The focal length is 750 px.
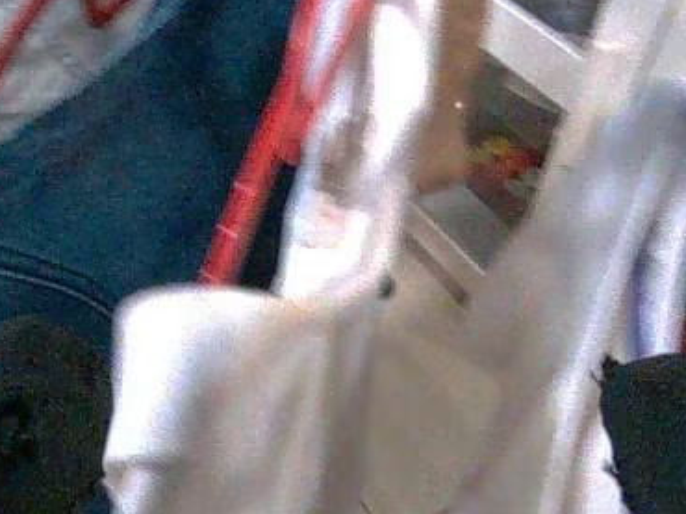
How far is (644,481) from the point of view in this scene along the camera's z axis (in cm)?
9.3

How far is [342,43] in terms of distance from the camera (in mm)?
208

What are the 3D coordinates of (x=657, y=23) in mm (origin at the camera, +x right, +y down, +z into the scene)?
(283, -210, 706)

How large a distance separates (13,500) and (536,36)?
2.922 feet

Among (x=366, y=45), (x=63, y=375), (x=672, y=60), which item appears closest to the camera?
(x=63, y=375)

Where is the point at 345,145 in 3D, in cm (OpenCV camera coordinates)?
(0.0, -3.3, 22.5)

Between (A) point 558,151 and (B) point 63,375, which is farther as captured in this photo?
(A) point 558,151

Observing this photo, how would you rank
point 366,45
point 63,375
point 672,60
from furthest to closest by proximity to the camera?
point 672,60 → point 366,45 → point 63,375

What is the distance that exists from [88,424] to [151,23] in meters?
0.18

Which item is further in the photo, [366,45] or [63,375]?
[366,45]

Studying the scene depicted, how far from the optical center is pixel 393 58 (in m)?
0.23

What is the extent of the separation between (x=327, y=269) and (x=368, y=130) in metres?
0.05

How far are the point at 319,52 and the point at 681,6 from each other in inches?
23.00

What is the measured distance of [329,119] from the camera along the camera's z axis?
21.8 cm

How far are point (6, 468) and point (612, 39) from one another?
77.7 cm

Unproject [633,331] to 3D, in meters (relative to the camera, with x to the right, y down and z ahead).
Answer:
(0.098, 0.025, 0.258)

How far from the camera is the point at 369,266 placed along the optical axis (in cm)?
21.1

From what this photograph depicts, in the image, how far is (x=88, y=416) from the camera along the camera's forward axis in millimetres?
90

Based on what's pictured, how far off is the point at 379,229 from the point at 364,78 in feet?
0.15

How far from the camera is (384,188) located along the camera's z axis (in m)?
0.22

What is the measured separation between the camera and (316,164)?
22.0 cm

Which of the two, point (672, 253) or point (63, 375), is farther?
point (672, 253)

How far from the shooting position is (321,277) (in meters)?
0.21
